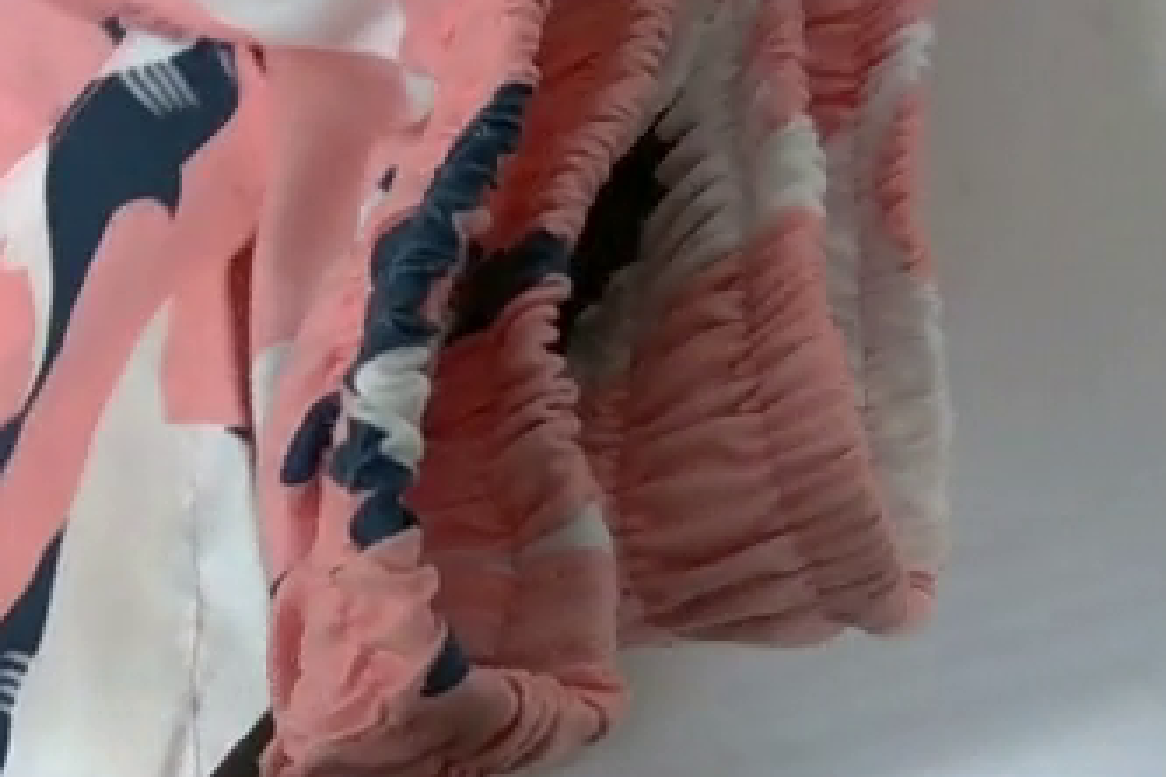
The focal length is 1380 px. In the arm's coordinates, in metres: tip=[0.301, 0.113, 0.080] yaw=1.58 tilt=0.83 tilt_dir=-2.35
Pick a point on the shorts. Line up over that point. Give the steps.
Shorts: at (64, 334)
Going straight down, the gripper lands at: (655, 550)
Error right in the picture ≈ -0.082 m
Error up in the picture ≈ 0.028 m
Picture right, in the arm's axes = (cos(yaw), sin(yaw)) = (cos(1.58), sin(1.58)) = (-0.009, 1.000)
Picture up, in the arm's axes = (-sin(yaw), cos(yaw)) = (-1.000, -0.009)
Move = error right · picture right + error up · picture up = -0.082 · (-0.009, 1.000) + 0.028 · (-1.000, -0.009) = (-0.027, -0.082) m
Target = tip + move = (0.301, 0.113) + (-0.027, -0.082) = (0.274, 0.031) m
Distance to move = √((-0.027)² + (-0.082)²) = 0.086 m
Lined up already (within 0.02 m)? 0.086 ≥ 0.02, so no
